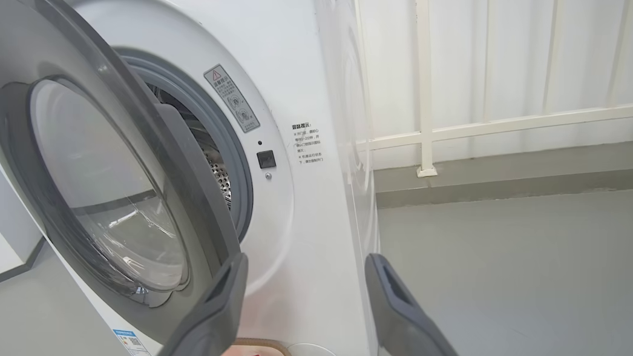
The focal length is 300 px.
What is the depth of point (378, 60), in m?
0.89
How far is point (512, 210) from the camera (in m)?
0.89
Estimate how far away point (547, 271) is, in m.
0.66
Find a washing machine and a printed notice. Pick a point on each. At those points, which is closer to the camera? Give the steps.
Washing machine: pixel (198, 177), depth ≈ 21.8 cm
Printed notice: pixel (309, 149), depth ≈ 33.1 cm
Comparison: 21.8 < 33.1
Answer: washing machine
